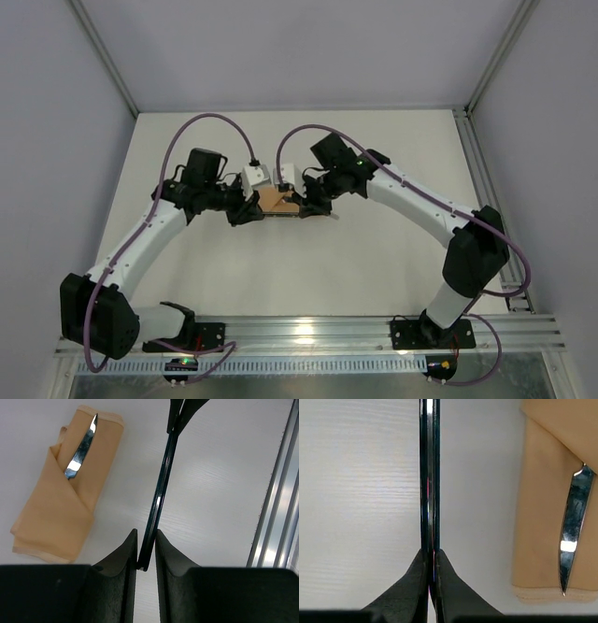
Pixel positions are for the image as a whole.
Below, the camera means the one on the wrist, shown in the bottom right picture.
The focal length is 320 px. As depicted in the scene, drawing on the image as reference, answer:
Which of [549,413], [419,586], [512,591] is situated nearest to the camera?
[419,586]

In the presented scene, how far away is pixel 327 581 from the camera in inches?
11.74

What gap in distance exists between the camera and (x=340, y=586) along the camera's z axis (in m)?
0.299

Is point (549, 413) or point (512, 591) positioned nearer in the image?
point (549, 413)

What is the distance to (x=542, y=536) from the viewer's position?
0.286 metres

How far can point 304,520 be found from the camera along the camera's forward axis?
0.961 ft

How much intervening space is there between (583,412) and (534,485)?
72 millimetres

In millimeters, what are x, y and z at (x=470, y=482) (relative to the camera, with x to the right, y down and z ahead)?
(20, -26, 294)

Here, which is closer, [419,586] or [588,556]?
[419,586]

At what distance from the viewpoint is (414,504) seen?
0.294 m

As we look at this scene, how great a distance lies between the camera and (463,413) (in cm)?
28.9

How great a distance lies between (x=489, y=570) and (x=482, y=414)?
0.144m

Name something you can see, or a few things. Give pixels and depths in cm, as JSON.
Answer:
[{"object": "peach case", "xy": [581, 413], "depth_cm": 27.1}, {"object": "fork", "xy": [429, 446], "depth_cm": 11.5}]

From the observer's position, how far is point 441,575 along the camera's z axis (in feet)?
0.353

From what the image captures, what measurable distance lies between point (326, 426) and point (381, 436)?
2.00 inches

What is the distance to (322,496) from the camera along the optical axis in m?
0.292

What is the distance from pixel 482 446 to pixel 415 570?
0.201 meters

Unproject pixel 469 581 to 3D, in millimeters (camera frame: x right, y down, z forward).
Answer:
(20, 67, 301)
